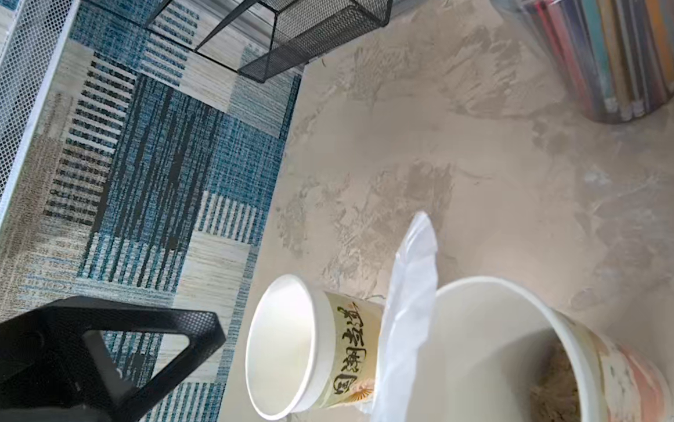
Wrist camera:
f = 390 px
Looking at point (266,140) and point (668,403), the camera sits closer to point (668,403).
Of point (7,286) and point (82,347), the one sitting further away is point (7,286).
Point (313,130) appears at a camera distance of 27.2in.
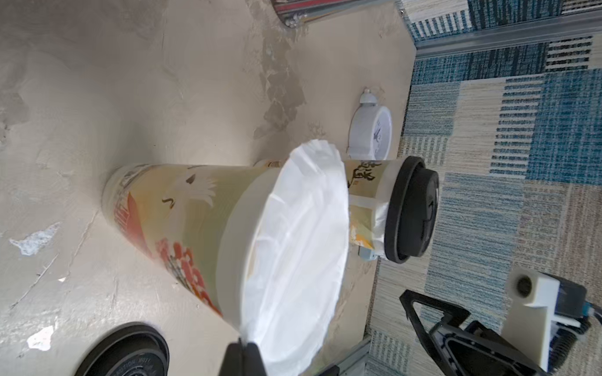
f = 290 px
Looking at point (383,203) and point (591,282), the camera sits closer to point (383,203).
Of point (578,373) and point (12,23), the one sitting further away is point (578,373).
Point (100,201) appears at a camera distance of 8.0in.
